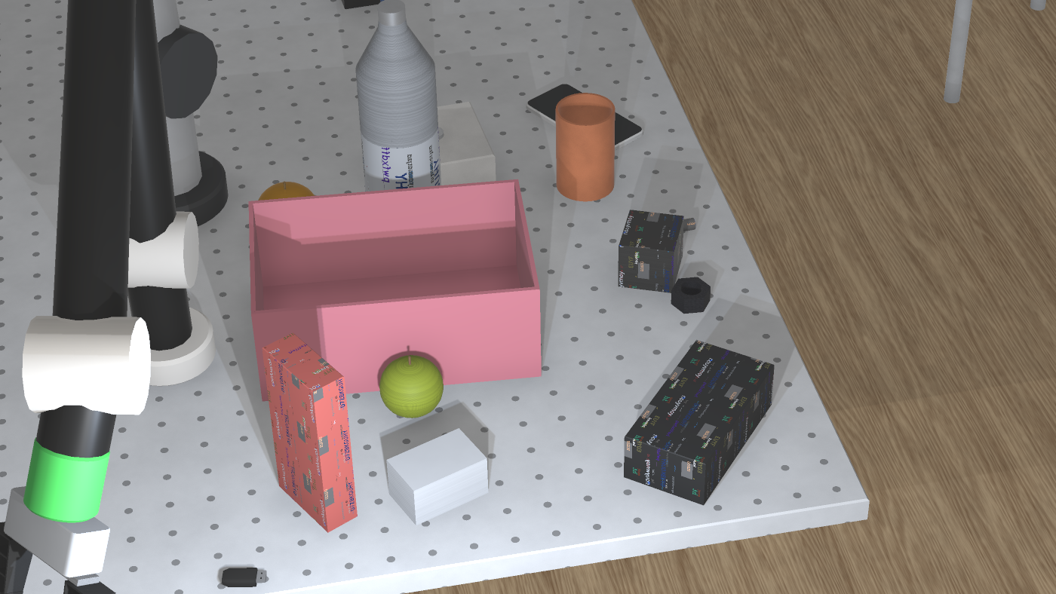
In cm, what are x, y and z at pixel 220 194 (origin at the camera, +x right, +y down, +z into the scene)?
(-36.5, -12.2, 250.3)

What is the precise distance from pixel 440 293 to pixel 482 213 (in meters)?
0.102

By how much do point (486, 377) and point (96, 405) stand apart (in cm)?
62.6

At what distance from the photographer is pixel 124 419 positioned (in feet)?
7.317

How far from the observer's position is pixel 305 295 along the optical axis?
7.828 feet

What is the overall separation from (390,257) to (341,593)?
48.2cm

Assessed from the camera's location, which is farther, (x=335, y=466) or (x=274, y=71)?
(x=274, y=71)

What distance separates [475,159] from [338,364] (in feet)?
1.273

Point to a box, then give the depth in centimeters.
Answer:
(698, 422), 212.6 centimeters

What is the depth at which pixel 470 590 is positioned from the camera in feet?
9.363

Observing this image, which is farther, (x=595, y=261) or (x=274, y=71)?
(x=274, y=71)

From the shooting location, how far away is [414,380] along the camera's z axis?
2.185m

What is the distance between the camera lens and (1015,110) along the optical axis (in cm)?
374.2

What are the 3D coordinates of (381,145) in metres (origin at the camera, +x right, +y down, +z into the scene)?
(-0.163, -0.169, 2.346)

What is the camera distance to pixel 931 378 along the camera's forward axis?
125.20 inches

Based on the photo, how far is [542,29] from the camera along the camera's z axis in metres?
2.832

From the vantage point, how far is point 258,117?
105.39 inches

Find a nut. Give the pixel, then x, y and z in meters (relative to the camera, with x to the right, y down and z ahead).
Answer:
(690,295), at (0.181, -0.002, 2.346)

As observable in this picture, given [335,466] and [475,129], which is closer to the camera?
[335,466]
